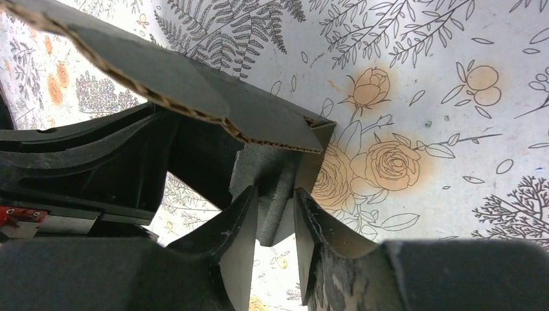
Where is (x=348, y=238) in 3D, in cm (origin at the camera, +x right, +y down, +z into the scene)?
(2.0, 2.3, 7.9)

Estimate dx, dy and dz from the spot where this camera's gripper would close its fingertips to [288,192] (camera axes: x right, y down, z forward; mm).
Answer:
(7, -1, -5)

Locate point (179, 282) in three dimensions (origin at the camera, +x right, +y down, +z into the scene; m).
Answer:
(-0.015, 0.020, 0.044)

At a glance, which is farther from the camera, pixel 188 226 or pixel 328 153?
pixel 188 226

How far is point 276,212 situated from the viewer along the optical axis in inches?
5.83

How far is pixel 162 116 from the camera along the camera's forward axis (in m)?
0.192

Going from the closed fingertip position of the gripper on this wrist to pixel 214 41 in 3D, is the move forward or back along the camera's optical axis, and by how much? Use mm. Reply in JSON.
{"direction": "forward", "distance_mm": 33}

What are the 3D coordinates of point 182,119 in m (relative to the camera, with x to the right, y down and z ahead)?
(-0.071, -0.030, 0.210)

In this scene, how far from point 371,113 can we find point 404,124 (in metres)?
0.017

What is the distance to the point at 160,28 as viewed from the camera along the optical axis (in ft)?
0.683

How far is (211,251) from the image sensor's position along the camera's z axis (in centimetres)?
6.8

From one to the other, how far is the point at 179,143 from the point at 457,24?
18.5cm

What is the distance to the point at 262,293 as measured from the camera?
0.222 metres

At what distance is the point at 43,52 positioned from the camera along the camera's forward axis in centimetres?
33.5

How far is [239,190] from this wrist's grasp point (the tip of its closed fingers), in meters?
0.021

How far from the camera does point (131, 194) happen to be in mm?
176

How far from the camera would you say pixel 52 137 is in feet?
0.495

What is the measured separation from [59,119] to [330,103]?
0.375m

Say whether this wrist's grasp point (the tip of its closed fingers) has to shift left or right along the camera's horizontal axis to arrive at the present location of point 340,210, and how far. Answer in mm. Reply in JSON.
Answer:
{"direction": "right", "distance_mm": 37}

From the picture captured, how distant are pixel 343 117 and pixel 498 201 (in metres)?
0.077

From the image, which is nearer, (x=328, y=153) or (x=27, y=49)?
(x=328, y=153)

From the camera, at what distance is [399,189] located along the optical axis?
140 millimetres

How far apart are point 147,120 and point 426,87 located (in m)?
0.163

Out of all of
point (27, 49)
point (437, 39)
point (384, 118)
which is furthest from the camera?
point (27, 49)

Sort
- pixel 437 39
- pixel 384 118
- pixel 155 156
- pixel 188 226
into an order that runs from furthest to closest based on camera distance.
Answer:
pixel 188 226 > pixel 155 156 > pixel 384 118 > pixel 437 39

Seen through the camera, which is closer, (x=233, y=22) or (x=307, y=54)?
(x=307, y=54)
